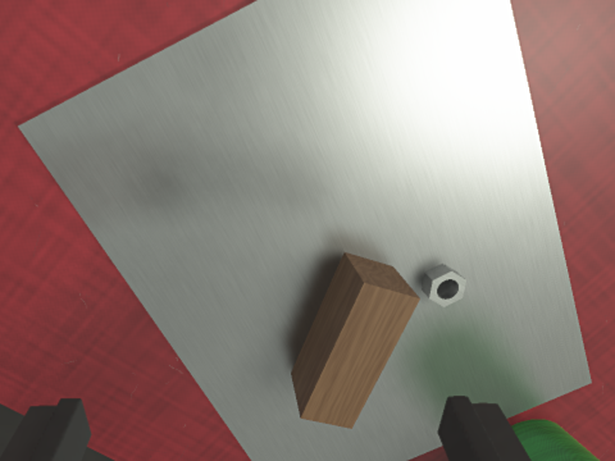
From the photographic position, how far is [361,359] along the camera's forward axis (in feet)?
0.710

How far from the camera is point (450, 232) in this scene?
240 millimetres

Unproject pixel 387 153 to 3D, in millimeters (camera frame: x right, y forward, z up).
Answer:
(39, 217, 39)

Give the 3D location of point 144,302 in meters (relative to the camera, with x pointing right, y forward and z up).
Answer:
(-0.088, 0.222, -0.039)

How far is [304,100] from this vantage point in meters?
0.200

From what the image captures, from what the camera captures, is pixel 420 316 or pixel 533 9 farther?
pixel 420 316

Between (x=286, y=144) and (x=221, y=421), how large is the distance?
0.176 meters

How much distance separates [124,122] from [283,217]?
0.290ft

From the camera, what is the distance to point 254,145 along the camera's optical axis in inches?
8.00

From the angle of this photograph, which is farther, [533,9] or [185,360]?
[185,360]

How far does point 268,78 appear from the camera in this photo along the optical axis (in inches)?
7.62

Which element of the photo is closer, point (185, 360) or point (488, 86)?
point (488, 86)

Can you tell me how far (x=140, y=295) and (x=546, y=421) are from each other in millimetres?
280

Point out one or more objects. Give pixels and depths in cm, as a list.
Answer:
- nut [449,291]: 24.8 cm
- block [351,339]: 21.1 cm

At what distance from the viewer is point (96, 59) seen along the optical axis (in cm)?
17.8

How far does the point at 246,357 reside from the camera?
246 millimetres

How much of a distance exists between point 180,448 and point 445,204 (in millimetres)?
218

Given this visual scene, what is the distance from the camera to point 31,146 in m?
0.185
